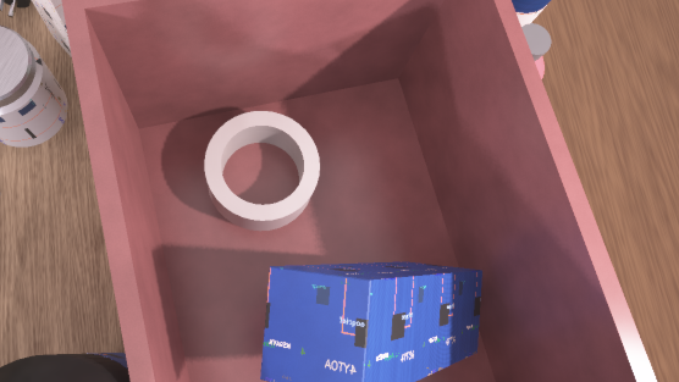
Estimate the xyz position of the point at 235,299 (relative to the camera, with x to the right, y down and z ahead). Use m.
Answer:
(-0.098, 0.101, 0.554)

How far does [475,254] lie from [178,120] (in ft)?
1.03

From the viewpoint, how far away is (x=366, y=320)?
34.8cm

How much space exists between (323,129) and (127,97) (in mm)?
197

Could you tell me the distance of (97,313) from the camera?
53.4 centimetres

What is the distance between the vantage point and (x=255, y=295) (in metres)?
0.56

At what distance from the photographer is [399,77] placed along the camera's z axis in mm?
635

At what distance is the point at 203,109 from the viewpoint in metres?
0.58

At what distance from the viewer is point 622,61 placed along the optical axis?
1.50 metres

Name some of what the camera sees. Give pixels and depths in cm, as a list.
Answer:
- box (366, 326): 34.8 cm

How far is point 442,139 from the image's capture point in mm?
565

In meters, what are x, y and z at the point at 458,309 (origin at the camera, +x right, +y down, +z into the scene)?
(0.095, 0.095, 0.484)

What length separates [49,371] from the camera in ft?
0.96
